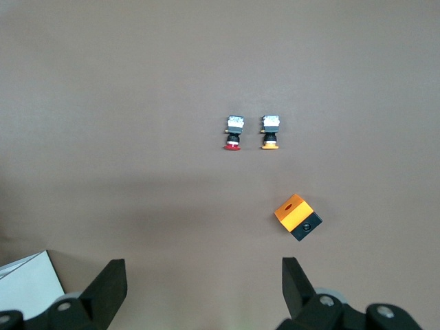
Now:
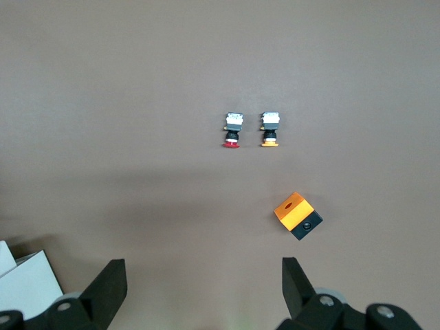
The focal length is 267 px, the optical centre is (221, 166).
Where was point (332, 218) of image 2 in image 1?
[331, 220]
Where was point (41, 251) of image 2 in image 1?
[44, 252]
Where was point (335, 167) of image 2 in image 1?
[334, 169]
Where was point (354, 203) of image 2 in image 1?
[353, 205]
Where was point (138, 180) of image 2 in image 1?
[140, 181]
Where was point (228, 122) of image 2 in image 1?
[229, 124]
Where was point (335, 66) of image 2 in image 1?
[333, 71]
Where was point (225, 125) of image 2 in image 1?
[226, 128]
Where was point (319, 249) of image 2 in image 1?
[318, 250]
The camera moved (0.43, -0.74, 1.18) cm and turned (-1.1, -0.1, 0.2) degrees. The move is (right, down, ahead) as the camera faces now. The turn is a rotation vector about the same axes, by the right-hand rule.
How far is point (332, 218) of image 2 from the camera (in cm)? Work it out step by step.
Same point in image 1: (331, 220)
Lens distortion: small
Corrected for the turn = (331, 220) rotated by (1.1, 0.1, -0.2) degrees = (331, 214)
Parallax in y = 214 - 218 = -4 px, too small to triangulate
Depth: about 65.4 cm
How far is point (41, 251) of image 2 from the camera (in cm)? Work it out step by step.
Same point in image 1: (44, 252)
Lens distortion: small
Corrected for the turn = (44, 252) rotated by (1.1, 0.1, -0.2) degrees = (46, 247)
Parallax in x = 46 - 41 = 5 px, too small to triangulate
Depth: about 65.4 cm
